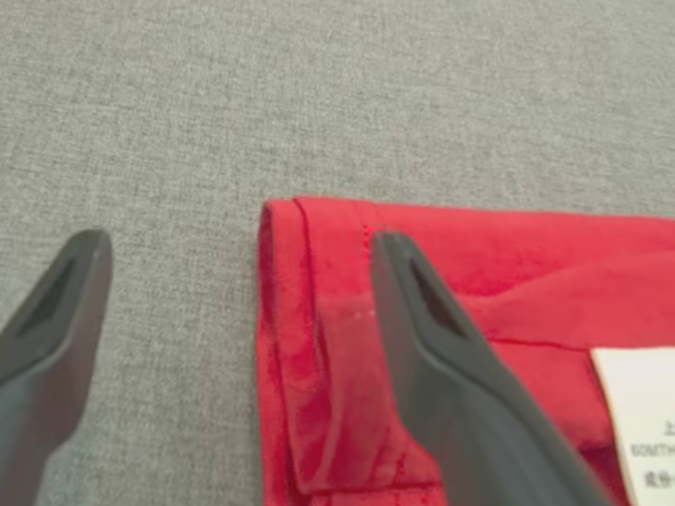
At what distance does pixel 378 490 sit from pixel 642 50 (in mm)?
216

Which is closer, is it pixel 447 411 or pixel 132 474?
pixel 447 411

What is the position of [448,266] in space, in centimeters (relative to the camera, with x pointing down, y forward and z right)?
(0.3, 14.9, 2.3)

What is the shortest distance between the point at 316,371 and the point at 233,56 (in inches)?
4.50

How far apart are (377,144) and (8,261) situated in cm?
10.9

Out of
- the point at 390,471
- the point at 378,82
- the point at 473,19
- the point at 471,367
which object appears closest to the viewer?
the point at 471,367

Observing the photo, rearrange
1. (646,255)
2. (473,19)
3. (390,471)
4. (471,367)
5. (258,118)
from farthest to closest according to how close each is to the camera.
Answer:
1. (473,19)
2. (258,118)
3. (646,255)
4. (390,471)
5. (471,367)

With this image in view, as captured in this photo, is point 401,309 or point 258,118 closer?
point 401,309

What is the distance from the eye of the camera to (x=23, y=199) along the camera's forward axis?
0.501ft

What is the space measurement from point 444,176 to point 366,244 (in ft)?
0.196

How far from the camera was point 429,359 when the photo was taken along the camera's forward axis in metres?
0.080

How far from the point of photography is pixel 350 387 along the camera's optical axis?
0.114 metres

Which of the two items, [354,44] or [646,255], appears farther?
[354,44]

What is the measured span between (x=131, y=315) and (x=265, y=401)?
3.7 centimetres

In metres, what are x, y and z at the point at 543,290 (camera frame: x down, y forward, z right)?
(0.007, 0.142, 0.041)

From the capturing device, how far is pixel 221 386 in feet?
0.467

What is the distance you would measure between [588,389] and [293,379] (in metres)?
0.056

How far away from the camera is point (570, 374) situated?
0.444ft

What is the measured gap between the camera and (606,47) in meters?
0.263

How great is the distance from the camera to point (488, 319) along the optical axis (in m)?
0.133

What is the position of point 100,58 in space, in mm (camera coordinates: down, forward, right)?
(-60, 189, -72)

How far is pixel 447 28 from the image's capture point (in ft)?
0.802

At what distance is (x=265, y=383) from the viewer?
0.453 ft
